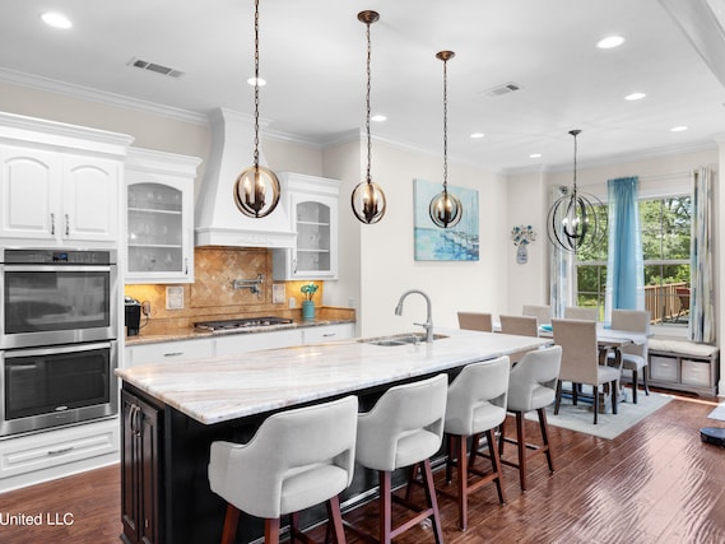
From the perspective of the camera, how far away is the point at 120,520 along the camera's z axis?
2898 mm

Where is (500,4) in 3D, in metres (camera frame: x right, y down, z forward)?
(0.78, -1.52, 2.79)

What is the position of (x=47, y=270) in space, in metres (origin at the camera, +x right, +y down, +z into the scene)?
(-2.17, -0.01, 3.43)

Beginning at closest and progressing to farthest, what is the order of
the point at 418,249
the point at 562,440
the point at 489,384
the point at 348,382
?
the point at 348,382
the point at 489,384
the point at 562,440
the point at 418,249

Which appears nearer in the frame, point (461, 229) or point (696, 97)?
point (696, 97)

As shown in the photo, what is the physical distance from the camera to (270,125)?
16.8ft

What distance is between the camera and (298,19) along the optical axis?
2.97 meters

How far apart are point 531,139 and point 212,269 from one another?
12.7ft

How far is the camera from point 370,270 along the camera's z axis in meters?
5.41

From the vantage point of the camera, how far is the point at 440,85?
4018 millimetres

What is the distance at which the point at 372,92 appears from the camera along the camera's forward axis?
416cm

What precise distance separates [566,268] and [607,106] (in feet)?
10.1

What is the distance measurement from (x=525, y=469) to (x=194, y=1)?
3.52 meters

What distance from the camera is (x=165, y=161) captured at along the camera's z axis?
4.27 meters

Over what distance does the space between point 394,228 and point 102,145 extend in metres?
3.12

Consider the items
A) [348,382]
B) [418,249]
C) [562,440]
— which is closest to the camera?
[348,382]

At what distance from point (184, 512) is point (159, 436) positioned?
0.35 m

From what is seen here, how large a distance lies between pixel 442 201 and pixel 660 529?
240cm

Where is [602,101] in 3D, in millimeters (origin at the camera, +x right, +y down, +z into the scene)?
(2158, -1538, 4394)

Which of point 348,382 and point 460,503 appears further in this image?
point 460,503

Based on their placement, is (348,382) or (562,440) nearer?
(348,382)

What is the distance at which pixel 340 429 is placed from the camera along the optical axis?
192cm

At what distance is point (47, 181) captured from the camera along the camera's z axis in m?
3.45
